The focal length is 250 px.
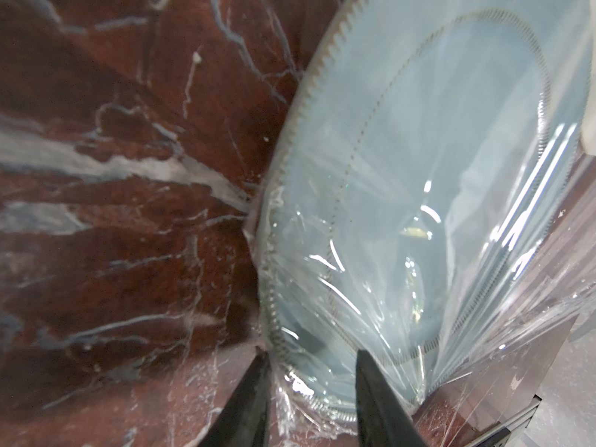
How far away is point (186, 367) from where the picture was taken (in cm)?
9.7

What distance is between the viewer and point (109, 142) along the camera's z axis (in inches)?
2.63

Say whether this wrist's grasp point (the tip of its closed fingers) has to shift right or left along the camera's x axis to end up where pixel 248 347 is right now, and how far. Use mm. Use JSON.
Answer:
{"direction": "left", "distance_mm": 27}

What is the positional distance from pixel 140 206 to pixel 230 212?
0.082 ft

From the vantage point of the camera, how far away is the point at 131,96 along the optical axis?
66 mm

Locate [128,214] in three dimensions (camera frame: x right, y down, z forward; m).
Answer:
(-0.047, -0.002, 0.073)

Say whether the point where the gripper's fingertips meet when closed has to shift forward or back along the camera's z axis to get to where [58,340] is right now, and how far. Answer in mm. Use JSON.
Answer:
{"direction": "back", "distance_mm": 20}

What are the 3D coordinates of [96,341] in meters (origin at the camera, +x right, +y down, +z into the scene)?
(-0.061, 0.033, 0.080)

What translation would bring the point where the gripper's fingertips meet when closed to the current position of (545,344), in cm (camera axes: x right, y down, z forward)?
(41.9, 14.5, 30.9)

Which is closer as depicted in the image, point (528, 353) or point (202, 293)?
point (202, 293)

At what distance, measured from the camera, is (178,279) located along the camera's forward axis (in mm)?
86

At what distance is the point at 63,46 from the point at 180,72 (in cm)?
2.3

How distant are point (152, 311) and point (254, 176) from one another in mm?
53

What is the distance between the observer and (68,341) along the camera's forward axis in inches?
3.03

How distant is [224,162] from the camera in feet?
0.264

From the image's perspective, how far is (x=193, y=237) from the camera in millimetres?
83

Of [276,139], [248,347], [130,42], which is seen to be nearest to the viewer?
[130,42]

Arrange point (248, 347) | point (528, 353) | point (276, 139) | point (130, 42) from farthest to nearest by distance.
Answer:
point (528, 353) → point (248, 347) → point (276, 139) → point (130, 42)

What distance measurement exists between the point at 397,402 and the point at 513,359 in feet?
1.314

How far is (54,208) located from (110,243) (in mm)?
14

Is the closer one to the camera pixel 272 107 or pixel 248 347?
pixel 272 107

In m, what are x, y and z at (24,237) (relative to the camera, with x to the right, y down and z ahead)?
(-0.067, 0.003, 0.065)

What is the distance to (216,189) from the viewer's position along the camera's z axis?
8.2cm

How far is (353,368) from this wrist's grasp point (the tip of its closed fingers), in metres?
0.035

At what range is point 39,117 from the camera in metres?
0.060

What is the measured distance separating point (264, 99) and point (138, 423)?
0.117 metres

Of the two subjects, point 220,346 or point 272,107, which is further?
point 220,346
